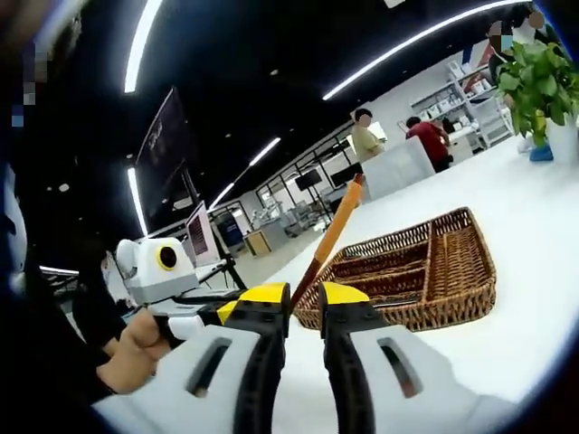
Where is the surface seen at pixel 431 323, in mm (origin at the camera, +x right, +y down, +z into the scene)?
(166, 151, 162)

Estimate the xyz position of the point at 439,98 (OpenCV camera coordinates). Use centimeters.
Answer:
(319.9, -241.2, 304.2)

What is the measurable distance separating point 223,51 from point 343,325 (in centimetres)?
256.7

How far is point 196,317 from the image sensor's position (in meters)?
0.109

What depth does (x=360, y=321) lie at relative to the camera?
7.0 centimetres

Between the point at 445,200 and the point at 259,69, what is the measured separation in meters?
2.761

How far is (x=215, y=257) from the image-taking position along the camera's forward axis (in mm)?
671

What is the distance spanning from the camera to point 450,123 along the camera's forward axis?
304.9 centimetres

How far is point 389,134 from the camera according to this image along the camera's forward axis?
4278mm

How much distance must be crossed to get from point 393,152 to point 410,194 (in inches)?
14.54

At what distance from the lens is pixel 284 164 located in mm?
5603

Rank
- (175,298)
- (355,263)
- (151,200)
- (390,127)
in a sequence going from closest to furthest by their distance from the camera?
(175,298)
(355,263)
(151,200)
(390,127)

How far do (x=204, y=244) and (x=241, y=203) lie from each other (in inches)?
199.25

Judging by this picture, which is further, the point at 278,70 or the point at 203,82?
the point at 278,70

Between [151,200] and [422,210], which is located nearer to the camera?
[422,210]

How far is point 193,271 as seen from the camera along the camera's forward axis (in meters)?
0.183

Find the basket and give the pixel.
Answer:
(458, 294)

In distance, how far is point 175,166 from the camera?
2.109ft
